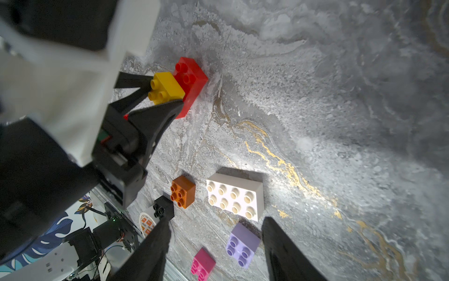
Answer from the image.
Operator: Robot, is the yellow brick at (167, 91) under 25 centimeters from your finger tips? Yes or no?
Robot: yes
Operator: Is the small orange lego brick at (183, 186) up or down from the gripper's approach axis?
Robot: down
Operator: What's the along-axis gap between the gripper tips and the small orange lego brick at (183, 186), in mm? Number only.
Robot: 112
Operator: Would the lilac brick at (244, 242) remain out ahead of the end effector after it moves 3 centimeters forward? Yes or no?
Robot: yes
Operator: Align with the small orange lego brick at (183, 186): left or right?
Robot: left
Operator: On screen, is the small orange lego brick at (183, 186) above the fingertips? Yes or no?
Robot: yes
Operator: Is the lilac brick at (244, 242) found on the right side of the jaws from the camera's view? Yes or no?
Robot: yes
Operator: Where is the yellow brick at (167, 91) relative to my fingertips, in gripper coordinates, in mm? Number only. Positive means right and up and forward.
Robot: [-55, 54, 106]
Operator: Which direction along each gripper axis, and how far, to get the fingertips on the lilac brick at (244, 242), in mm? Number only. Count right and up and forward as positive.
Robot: [29, -93, 49]
